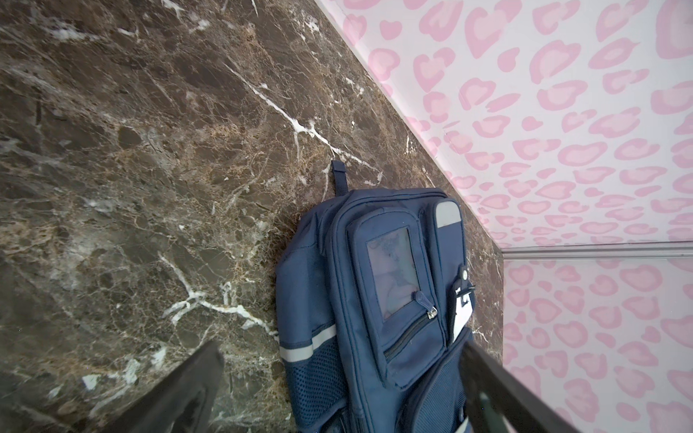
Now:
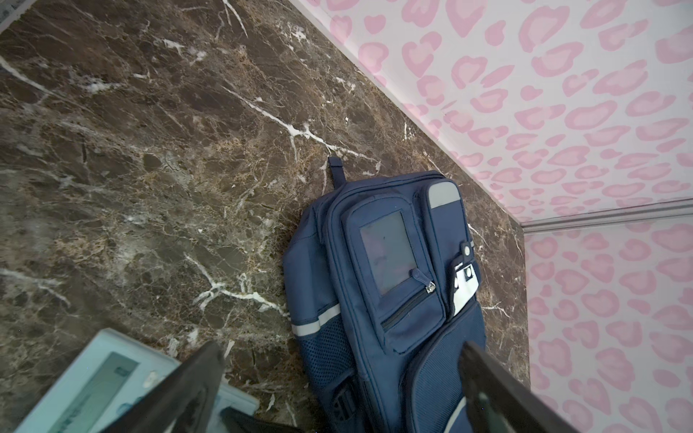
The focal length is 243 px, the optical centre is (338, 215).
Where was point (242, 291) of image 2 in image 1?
[224, 303]
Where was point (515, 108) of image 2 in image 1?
[514, 136]
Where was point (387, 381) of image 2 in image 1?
[383, 418]
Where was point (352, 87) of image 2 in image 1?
[360, 90]
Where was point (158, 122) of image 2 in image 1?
[142, 90]
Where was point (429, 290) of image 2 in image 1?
[430, 316]
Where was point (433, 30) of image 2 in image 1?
[448, 46]
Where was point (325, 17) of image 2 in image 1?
[339, 14]
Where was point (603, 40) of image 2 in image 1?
[606, 82]
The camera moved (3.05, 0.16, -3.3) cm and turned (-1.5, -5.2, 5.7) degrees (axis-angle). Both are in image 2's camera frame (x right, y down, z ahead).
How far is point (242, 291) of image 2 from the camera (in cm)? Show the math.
In image 1: (224, 303)
Lens distortion: small
With the camera's turn undone = (224, 303) rotated by (1.5, 5.2, -5.7) degrees = (259, 302)
Disparity in x = 259 − 242 = 17 px
Pixels from centre = 259 − 338 = -79 px
Depth = (focal length × move right − pixels from centre × move ahead) / disparity = (243 × 3.05 − (-79) × (-3.3)) / 17 = (741.15 − 260.7) / 17 = 480.45 / 17 = 28.3 cm
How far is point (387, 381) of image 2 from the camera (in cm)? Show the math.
In image 1: (383, 418)
Lens distortion: small, but non-square pixels can throw off triangulation
Depth ≈ 27.5 cm
